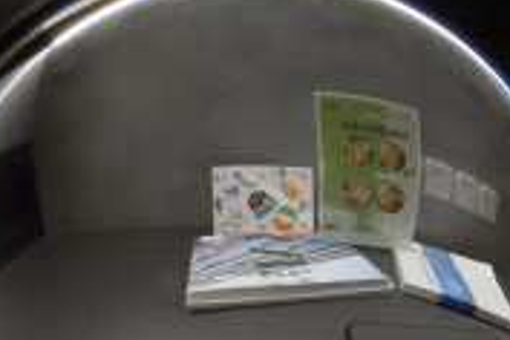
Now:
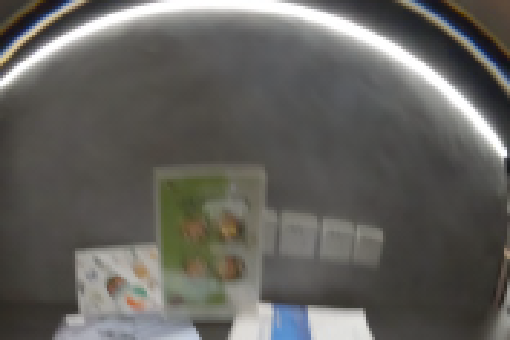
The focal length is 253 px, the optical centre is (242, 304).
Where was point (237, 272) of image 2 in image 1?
[397, 202]
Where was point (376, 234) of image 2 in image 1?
[493, 194]
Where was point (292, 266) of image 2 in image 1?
[433, 207]
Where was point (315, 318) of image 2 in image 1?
[458, 261]
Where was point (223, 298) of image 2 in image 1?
[379, 228]
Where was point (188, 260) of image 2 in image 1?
[351, 183]
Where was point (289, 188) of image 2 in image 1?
[429, 134]
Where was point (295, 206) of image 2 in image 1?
[435, 150]
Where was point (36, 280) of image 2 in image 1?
[148, 204]
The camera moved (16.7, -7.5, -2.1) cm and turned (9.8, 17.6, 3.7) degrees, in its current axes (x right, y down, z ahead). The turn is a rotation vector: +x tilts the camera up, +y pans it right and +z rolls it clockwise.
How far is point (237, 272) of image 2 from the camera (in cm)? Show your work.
Match in image 1: (397, 202)
Lens distortion: too large to triangulate
Depth ≈ 52.4 cm
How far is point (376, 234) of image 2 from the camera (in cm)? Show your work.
Match in image 1: (493, 194)
Lens distortion: too large to triangulate
Depth ≈ 59.3 cm
